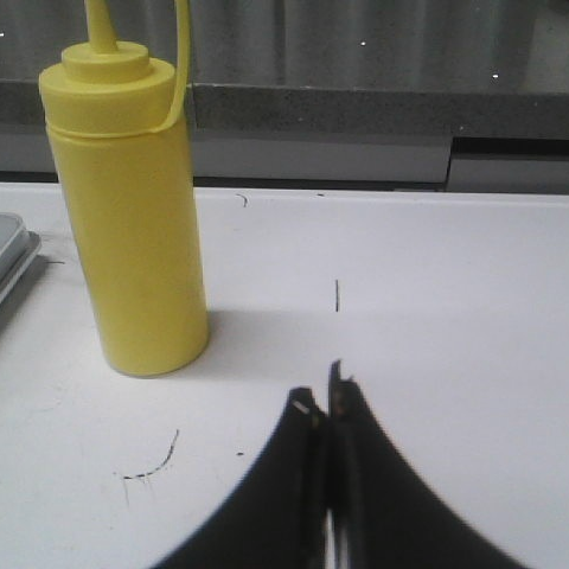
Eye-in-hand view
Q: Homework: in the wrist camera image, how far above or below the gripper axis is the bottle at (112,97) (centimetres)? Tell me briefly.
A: 5.3 centimeters up in the wrist view.
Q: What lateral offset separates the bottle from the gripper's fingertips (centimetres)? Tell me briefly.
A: Close to 8.9 centimeters left.
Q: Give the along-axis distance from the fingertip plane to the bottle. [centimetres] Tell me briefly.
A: Close to 15.5 centimeters.
